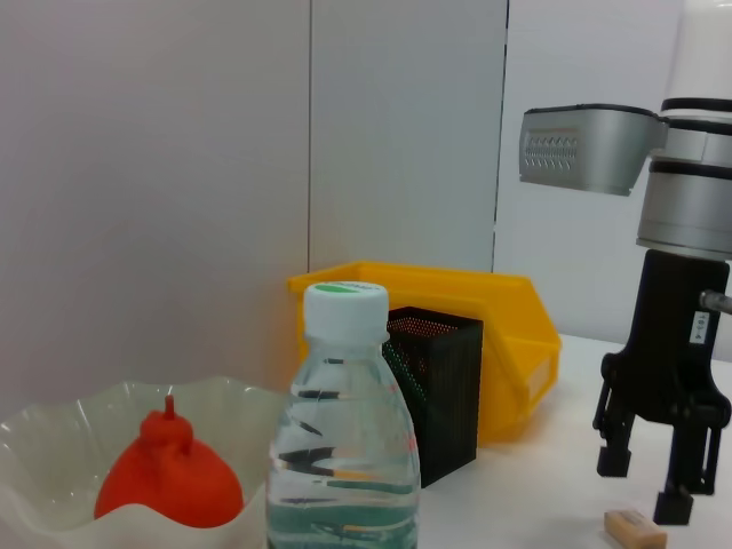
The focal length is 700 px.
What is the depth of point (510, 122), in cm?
96.6
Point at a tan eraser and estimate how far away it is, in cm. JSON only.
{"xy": [636, 528], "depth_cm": 41.9}
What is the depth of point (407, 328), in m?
0.549
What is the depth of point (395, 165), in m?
0.784
